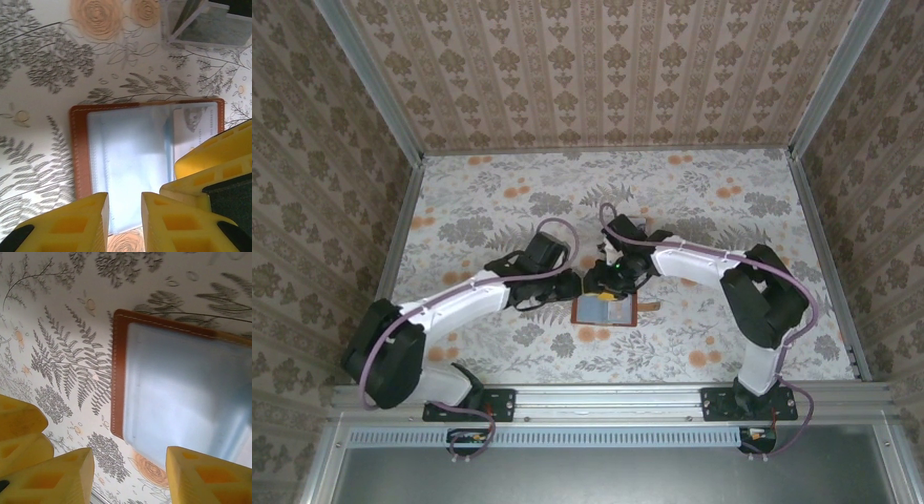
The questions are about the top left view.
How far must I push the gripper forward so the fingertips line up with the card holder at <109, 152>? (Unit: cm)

about 6.5 cm

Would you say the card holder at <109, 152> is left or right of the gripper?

left

